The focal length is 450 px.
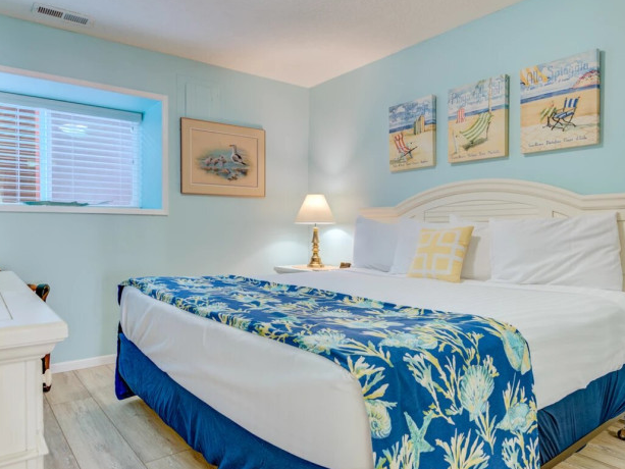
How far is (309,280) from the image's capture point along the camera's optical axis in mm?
2796

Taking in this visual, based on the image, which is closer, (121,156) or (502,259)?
(502,259)

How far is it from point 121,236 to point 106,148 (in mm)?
858

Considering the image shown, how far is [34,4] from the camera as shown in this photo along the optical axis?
282 centimetres

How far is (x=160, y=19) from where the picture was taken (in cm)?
308

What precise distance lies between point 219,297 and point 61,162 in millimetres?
2391

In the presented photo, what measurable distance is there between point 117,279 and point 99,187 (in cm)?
86

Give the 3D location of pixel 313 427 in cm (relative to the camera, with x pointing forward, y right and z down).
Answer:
(117, 0, 50)

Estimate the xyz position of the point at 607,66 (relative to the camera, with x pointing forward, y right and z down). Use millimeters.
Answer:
(2584, 1641, -937)

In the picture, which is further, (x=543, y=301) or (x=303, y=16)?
(x=303, y=16)

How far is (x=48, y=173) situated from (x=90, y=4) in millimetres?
1365

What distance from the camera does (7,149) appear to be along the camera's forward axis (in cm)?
332

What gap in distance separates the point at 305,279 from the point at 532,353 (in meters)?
1.53

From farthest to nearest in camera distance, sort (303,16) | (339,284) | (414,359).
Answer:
(303,16) → (339,284) → (414,359)

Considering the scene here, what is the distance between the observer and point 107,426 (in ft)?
7.44

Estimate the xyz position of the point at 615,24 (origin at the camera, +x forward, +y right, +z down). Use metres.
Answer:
(2.55, 1.66, -1.15)

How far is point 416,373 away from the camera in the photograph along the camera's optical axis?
1153 mm

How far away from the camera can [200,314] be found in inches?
69.3

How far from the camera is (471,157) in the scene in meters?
3.20

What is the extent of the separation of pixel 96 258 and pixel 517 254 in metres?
2.93

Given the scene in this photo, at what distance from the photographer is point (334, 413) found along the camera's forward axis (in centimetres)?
111

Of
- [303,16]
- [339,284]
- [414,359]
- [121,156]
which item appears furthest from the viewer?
[121,156]
